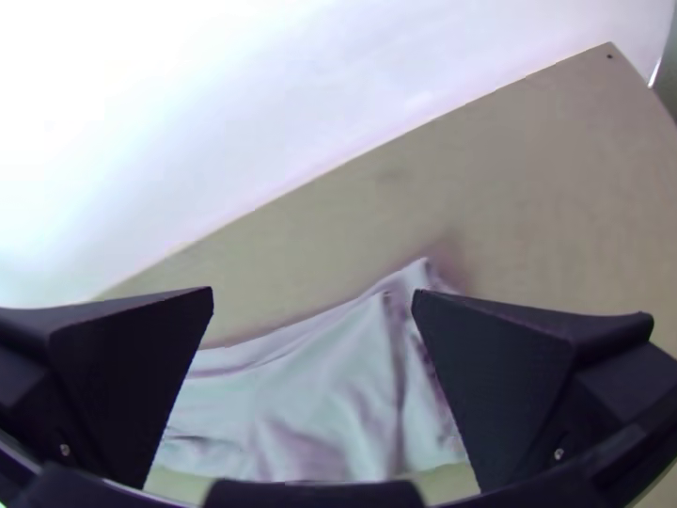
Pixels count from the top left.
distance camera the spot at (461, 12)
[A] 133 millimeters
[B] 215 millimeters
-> B
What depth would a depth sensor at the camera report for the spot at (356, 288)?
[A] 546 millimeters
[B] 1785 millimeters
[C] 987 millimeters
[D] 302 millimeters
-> D
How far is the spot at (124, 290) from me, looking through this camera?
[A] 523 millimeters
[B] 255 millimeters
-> A
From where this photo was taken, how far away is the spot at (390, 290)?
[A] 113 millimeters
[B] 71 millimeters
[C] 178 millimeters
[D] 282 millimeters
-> D
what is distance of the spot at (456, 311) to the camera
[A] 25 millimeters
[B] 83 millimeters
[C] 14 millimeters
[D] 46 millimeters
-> B
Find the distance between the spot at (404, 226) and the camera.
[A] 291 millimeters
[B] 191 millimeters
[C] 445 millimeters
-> A
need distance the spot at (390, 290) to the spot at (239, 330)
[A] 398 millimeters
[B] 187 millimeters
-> B
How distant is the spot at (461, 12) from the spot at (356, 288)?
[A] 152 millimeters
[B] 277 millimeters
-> B
